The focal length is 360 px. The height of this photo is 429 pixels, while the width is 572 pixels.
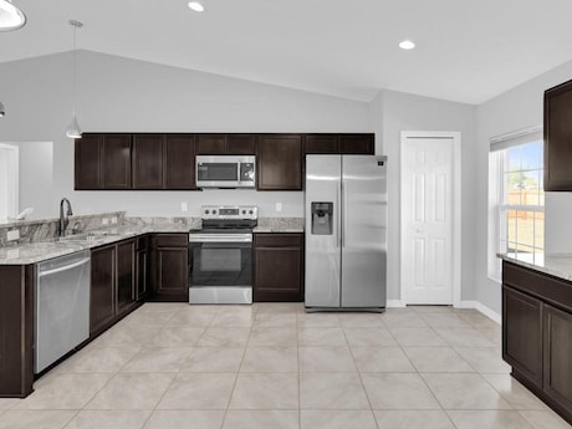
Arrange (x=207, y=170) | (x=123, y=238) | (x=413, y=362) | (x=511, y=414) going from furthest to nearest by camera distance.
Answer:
(x=207, y=170) → (x=123, y=238) → (x=413, y=362) → (x=511, y=414)

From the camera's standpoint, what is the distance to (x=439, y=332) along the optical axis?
3663 mm

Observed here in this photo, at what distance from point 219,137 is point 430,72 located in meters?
2.80

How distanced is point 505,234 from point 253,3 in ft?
11.7

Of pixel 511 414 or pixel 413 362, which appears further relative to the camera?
pixel 413 362

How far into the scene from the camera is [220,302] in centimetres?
469

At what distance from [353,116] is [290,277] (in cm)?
245

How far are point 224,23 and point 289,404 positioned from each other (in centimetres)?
330

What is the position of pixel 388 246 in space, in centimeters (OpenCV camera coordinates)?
(127, 39, 445)

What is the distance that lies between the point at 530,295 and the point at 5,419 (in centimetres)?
345

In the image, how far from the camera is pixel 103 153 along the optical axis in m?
5.11

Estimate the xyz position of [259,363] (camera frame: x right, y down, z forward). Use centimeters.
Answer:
(-21, 121, 303)

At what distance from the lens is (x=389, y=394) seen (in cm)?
252

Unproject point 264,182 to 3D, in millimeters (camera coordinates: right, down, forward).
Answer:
(-293, -454, 5002)

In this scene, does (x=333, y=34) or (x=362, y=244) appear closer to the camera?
(x=333, y=34)

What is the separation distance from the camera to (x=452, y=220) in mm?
4417

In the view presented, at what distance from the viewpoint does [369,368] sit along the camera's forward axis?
2914mm

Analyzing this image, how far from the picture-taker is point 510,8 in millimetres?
2301

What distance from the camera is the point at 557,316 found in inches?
85.7

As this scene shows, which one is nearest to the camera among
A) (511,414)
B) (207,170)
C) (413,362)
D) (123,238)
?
(511,414)

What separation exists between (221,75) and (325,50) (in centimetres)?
211

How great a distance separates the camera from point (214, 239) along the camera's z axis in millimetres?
4628

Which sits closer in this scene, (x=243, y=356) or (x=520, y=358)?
(x=520, y=358)
